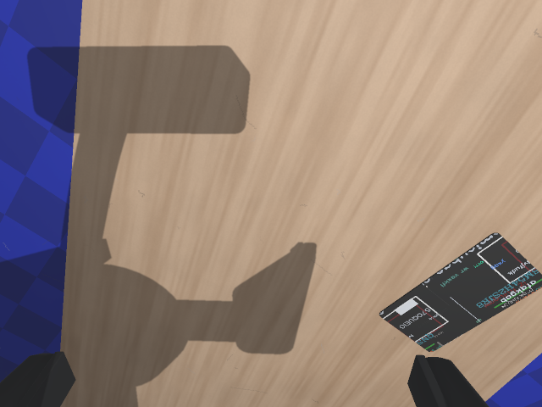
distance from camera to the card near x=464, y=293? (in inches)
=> 7.8
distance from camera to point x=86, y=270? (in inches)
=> 8.2
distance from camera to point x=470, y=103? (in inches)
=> 5.8
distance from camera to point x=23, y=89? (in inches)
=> 6.2
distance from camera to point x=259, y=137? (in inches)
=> 6.4
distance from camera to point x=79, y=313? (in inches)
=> 8.9
